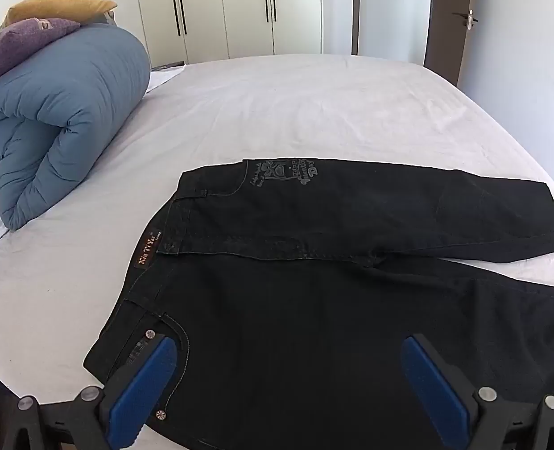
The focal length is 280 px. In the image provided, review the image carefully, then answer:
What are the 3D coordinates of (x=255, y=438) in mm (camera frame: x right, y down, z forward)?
(-19, 171, 173)

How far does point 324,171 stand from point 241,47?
2454 millimetres

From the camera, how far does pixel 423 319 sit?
0.777 ft

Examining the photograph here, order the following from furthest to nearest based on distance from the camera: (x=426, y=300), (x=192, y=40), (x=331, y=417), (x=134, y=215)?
1. (x=192, y=40)
2. (x=134, y=215)
3. (x=426, y=300)
4. (x=331, y=417)

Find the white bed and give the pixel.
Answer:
[287, 116]

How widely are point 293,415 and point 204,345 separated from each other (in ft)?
0.34

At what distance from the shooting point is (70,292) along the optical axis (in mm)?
296

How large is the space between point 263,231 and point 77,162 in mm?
430

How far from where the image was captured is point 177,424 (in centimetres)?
18.1

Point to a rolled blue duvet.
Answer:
[50,121]

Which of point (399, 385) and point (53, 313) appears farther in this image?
point (53, 313)

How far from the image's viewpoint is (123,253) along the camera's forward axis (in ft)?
1.11

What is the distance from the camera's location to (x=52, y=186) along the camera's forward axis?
41.9 centimetres

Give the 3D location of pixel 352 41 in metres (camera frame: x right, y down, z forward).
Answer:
(0.764, -1.955, 2.342)

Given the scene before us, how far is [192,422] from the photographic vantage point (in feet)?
0.60

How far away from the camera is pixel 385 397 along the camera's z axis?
0.19m

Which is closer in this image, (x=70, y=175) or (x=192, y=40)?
(x=70, y=175)

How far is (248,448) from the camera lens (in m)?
0.17
